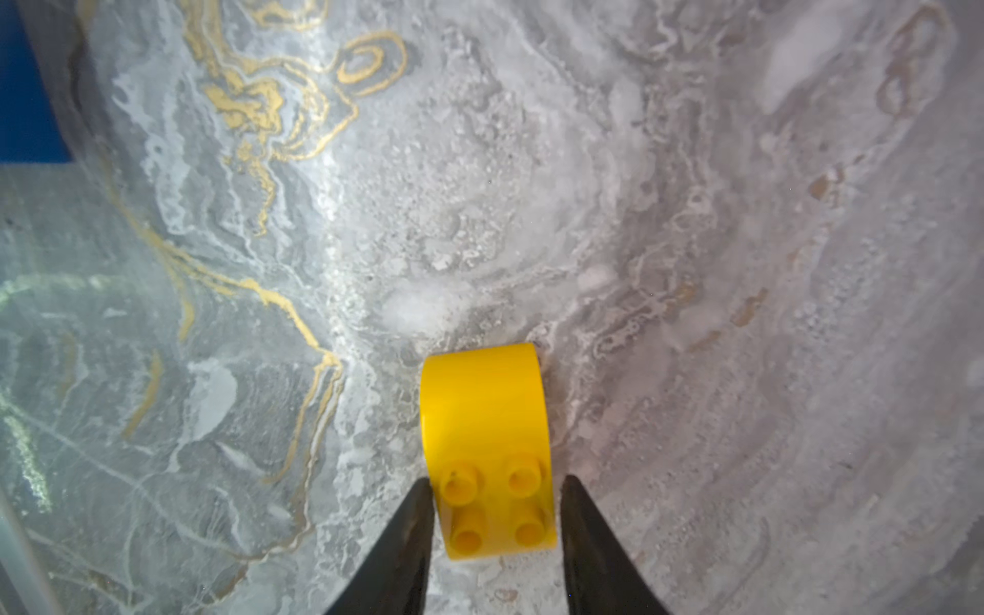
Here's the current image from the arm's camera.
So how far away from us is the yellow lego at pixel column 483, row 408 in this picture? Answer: around 8.5 cm
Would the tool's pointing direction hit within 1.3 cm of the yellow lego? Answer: no
